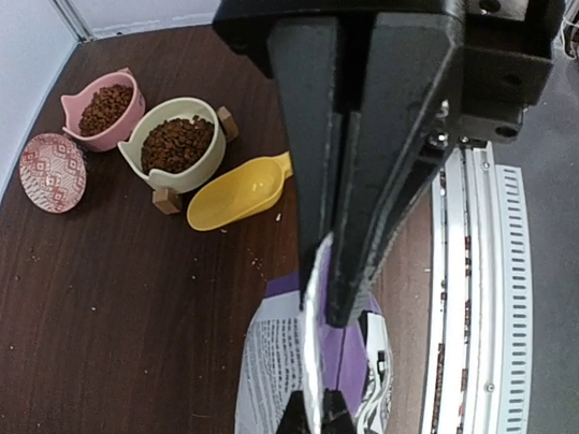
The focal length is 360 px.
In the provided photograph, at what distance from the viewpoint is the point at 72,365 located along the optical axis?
39.3 cm

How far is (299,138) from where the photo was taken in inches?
3.47

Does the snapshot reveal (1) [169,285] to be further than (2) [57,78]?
No

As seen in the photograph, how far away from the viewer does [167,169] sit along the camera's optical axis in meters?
0.431

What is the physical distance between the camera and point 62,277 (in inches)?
17.41

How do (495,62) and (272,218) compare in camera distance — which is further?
(272,218)

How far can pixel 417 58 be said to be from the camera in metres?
0.072

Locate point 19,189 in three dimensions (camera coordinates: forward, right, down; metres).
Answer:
(0.518, -0.477, -0.049)

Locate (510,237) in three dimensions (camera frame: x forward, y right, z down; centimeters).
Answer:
(38.2, 26.8, 2.5)

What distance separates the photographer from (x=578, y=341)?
1.051 ft

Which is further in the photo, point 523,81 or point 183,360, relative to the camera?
point 183,360

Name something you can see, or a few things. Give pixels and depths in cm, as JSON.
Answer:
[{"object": "red patterned dish", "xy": [53, 172], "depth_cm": 48.0}, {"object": "pink bowl", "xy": [104, 145], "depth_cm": 47.8}, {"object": "smooth cream bowl", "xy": [190, 177], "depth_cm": 42.3}]

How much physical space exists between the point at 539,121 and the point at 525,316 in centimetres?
29.1

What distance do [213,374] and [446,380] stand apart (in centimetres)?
25.6

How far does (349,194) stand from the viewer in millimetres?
83

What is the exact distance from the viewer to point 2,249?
47.8 cm

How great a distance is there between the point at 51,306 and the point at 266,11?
0.509m

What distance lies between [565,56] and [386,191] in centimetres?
68.4
